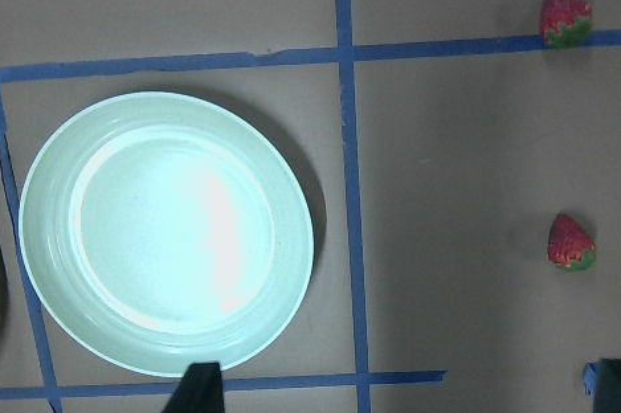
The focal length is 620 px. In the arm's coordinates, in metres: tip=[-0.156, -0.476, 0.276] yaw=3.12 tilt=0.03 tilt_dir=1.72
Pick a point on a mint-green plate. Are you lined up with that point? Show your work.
Mint-green plate: at (168, 234)
Going straight down, the gripper lands at: (386, 190)
Error right in the image ≈ -0.152 m
Error up in the image ≈ -0.028 m
Image right, in the arm's axes = (cos(yaw), sin(yaw)) = (cos(3.12), sin(3.12)) = (-1.000, 0.022)
Image up, in the arm's axes = (-sin(yaw), cos(yaw)) = (-0.022, -1.000)
Move = error right × image right + error up × image up = -0.152 × (-1.000, 0.022) + (-0.028) × (-0.022, -1.000) = (0.153, 0.025) m
Goal = tip + move = (-0.156, -0.476) + (0.153, 0.025) = (-0.003, -0.451) m
Distance to move = √(0.153² + 0.025²) = 0.155 m
Lined up (within 0.02 m)? 0.155 ≥ 0.02, so no
